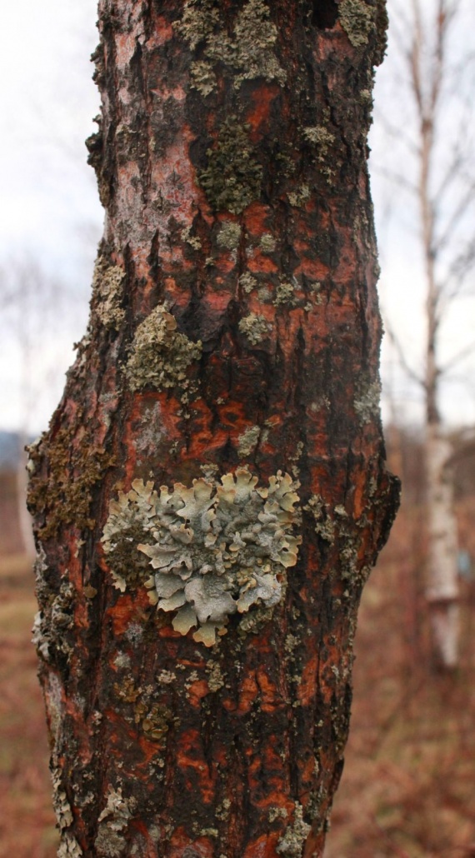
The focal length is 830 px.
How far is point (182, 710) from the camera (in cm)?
110.4
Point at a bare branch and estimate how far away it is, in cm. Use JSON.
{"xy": [402, 355], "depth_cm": 363.1}
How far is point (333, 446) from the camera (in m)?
1.137
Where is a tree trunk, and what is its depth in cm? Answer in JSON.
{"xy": [442, 550], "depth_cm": 383.0}
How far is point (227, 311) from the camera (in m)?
1.107
